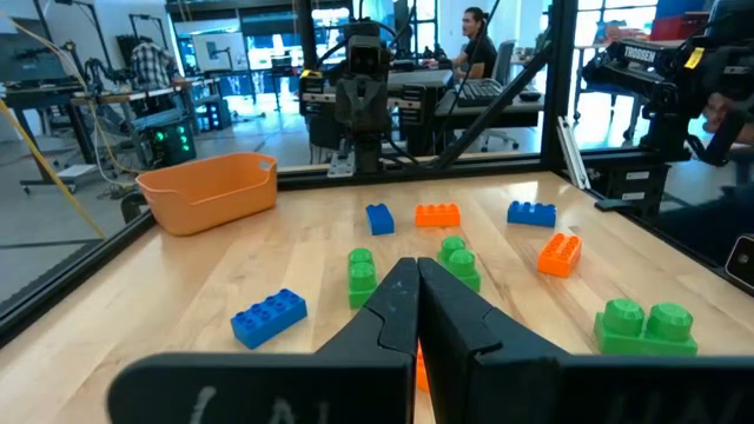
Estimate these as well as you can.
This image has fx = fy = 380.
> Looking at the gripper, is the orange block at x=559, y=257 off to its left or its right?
Right.
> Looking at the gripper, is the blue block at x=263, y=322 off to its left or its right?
Left.
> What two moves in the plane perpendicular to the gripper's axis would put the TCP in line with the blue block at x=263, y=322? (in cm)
Go 11.6 cm left and 15.1 cm down.
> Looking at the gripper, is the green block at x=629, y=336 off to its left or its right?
Right.
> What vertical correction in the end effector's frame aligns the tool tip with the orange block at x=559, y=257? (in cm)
Move 12.6 cm down.
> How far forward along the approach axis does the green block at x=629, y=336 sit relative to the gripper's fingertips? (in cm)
15.2 cm forward.
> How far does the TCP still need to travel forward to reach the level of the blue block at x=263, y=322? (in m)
Roughly 0.192 m ahead of the tips.
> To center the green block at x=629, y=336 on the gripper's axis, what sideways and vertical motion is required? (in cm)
Move 18.6 cm right and 13.6 cm down.
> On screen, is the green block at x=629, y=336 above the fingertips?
No.
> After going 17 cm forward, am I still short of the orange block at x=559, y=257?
yes
